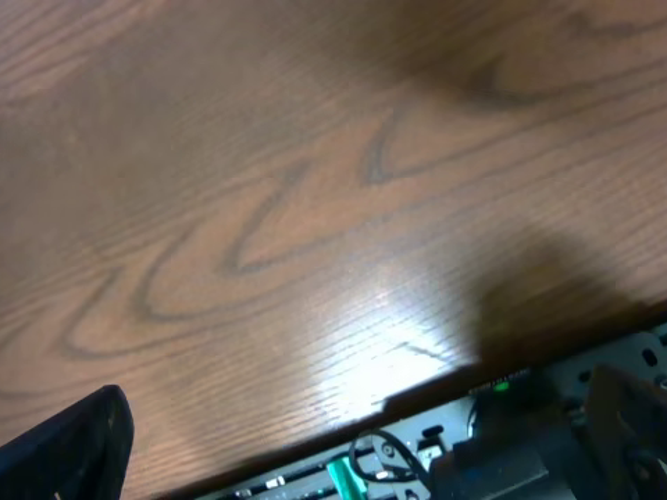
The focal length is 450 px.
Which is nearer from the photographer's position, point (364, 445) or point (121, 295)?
point (364, 445)

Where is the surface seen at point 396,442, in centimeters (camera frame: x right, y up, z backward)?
(4.6, -13.8, -32.3)

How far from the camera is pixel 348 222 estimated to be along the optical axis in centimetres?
34.3

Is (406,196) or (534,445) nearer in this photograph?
(534,445)

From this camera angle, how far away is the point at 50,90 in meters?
0.41

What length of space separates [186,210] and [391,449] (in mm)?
247

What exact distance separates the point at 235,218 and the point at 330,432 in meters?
0.19

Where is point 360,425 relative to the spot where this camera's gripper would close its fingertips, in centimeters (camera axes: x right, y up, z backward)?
(1.9, -10.3, -25.7)

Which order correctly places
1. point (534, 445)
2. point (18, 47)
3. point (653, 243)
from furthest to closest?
point (18, 47) > point (653, 243) > point (534, 445)

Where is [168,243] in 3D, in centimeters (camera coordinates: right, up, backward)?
(-14.0, 0.5, -38.6)

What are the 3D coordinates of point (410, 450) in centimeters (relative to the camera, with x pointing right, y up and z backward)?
(5.5, -14.4, -32.0)

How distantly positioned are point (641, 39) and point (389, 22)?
6.53 inches

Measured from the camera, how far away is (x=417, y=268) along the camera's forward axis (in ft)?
1.08

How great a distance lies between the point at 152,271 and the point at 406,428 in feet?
0.81

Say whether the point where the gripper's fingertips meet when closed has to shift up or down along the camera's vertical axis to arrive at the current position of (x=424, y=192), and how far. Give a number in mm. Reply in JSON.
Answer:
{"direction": "up", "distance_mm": 76}

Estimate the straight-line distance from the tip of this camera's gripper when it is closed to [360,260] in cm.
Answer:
24.9

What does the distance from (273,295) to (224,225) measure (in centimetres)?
7.0

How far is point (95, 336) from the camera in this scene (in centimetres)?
41.3

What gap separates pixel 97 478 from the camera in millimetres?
84

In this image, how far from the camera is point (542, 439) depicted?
0.18 metres

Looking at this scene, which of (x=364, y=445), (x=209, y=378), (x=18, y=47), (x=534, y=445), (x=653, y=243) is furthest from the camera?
(x=18, y=47)

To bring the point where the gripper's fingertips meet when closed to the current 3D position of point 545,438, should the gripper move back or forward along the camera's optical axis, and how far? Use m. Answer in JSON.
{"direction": "forward", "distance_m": 0.087}

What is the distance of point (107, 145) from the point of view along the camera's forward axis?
396 mm

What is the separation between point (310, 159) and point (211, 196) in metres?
0.09

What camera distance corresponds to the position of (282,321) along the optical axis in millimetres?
363

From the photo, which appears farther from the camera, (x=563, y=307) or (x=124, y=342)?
(x=124, y=342)

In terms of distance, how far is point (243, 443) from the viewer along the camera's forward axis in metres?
0.38
